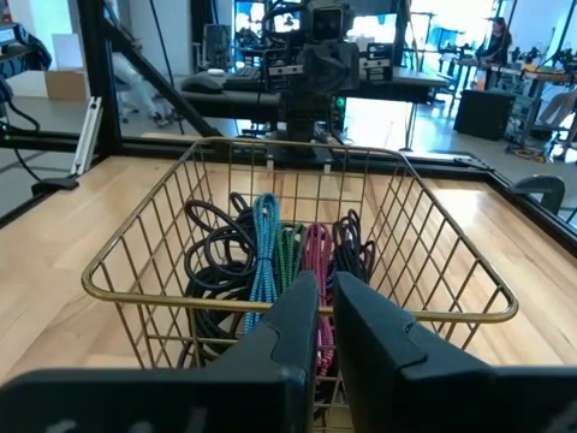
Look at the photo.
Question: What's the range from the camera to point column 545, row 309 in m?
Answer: 0.400

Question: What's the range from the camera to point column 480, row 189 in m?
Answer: 0.716

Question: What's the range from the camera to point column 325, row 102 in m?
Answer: 0.685

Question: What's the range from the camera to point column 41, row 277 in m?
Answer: 0.395

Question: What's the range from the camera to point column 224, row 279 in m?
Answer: 0.314

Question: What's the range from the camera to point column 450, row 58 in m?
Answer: 5.163

